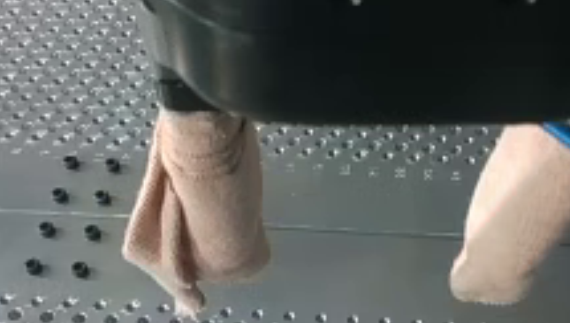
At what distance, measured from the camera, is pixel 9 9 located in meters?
0.71

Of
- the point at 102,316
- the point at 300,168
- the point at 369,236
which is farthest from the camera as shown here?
the point at 300,168

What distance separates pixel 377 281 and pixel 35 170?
0.26 metres

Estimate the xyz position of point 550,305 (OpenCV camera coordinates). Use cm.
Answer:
(16.7, 9.1, 49.8)

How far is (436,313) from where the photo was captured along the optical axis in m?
0.50

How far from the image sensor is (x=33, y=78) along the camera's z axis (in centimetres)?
65.1

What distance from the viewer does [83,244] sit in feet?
1.77

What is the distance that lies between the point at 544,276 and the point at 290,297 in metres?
0.17

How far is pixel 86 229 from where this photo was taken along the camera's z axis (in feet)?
1.79

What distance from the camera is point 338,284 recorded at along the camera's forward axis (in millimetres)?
515

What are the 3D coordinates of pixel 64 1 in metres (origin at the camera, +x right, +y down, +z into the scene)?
(-0.189, -0.138, 0.714)

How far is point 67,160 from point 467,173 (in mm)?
289

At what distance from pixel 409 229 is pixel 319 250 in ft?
0.21

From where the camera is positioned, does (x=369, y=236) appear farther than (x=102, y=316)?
Yes

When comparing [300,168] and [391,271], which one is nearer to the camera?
[391,271]

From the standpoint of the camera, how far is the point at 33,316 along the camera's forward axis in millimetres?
506

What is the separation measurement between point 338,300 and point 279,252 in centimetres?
5.2

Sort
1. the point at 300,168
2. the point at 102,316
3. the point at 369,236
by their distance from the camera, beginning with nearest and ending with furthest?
the point at 102,316, the point at 369,236, the point at 300,168

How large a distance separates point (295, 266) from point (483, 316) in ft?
0.41

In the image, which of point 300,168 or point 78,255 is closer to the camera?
point 78,255

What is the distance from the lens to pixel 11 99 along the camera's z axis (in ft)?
2.09

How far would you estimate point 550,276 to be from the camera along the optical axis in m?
0.51

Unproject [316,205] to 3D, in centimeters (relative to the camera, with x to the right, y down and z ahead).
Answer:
(2.2, 3.0, 55.8)
